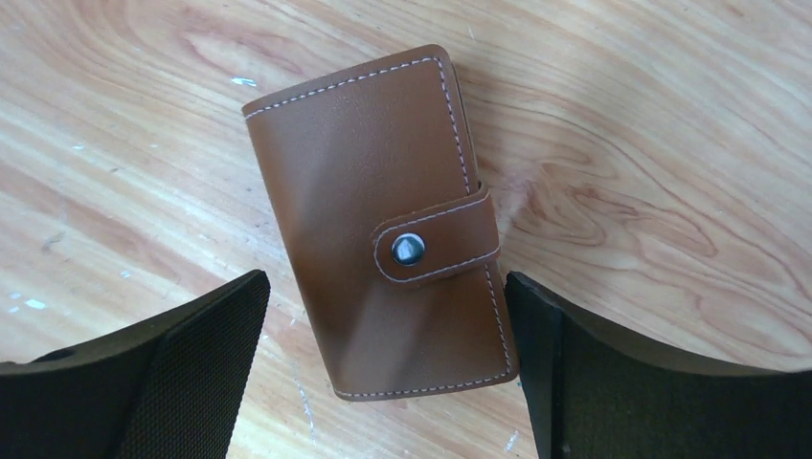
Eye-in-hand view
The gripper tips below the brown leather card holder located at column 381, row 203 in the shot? Yes.
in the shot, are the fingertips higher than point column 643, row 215 No.
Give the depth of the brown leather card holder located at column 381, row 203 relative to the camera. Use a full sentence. The camera sees the brown leather card holder at a depth of 11.9 centimeters.
